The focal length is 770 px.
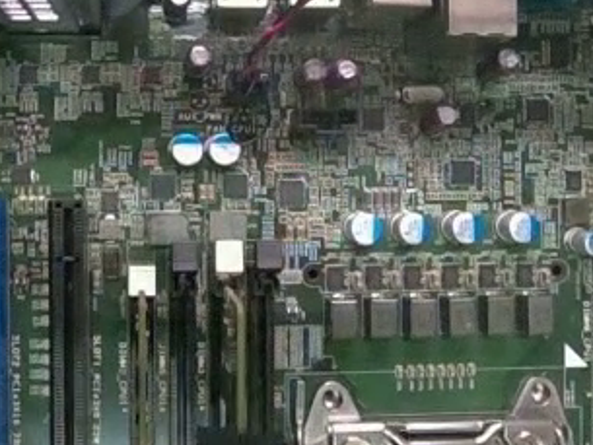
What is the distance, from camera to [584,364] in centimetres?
22.0

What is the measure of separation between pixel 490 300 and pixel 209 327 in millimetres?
73

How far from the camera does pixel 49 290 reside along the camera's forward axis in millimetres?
190

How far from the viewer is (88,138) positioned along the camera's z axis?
19.3 cm

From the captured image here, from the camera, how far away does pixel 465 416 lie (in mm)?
213

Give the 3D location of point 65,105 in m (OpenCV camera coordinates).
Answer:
(-0.059, -0.030, 0.191)

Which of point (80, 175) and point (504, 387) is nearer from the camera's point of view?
point (80, 175)

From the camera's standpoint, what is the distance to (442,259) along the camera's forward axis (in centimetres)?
21.2

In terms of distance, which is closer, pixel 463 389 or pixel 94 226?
pixel 94 226

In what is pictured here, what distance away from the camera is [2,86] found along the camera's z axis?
188 mm

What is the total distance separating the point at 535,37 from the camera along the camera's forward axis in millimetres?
215

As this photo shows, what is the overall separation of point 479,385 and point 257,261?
0.239 ft

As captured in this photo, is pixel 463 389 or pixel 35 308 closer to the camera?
pixel 35 308

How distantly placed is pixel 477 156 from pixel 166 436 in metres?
0.110

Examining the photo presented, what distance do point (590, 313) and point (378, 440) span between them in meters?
0.067

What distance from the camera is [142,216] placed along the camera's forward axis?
197mm

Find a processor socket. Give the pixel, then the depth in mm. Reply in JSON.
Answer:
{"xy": [448, 438], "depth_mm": 210}

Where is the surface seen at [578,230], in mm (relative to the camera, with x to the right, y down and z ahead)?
(74, 2, 218)
